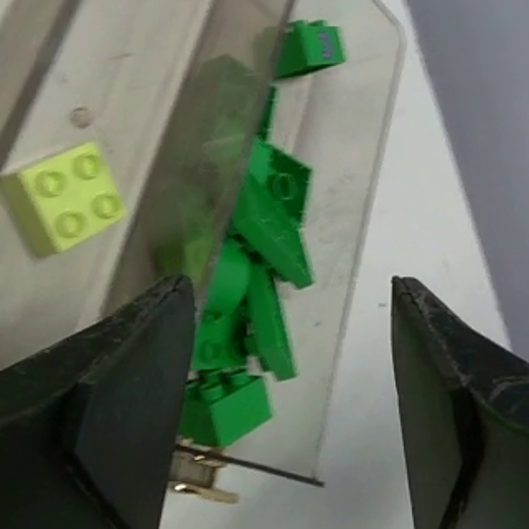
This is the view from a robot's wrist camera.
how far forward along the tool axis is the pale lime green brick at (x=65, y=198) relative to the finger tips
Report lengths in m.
0.067 m.

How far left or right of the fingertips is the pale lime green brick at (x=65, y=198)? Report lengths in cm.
8.3 cm left, roughly.

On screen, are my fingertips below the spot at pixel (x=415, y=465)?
No.

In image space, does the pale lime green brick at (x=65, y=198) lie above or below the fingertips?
The pale lime green brick at (x=65, y=198) appears above the fingertips in the shot.

